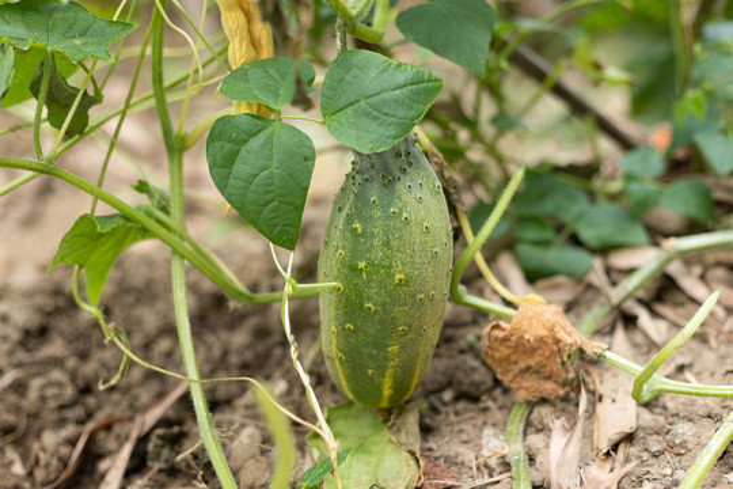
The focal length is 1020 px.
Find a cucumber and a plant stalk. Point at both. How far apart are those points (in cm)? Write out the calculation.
Cucumber: pixel (386, 276), depth ≈ 59.6 cm
Plant stalk: pixel (41, 107), depth ≈ 58.2 cm
Gap across the image ≈ 22.0 cm
Depth gap = 59.6 - 58.2 = 1.4 cm
Straight-line distance = √(gap across the image² + depth gap²) = √(22.0² + 1.4²) = 22.0 cm
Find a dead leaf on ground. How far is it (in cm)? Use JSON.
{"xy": [614, 398], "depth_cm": 66.9}
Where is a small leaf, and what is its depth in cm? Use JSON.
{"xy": [262, 173], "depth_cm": 55.5}
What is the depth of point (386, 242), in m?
0.591
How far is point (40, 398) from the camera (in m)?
0.736
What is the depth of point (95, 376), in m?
0.766
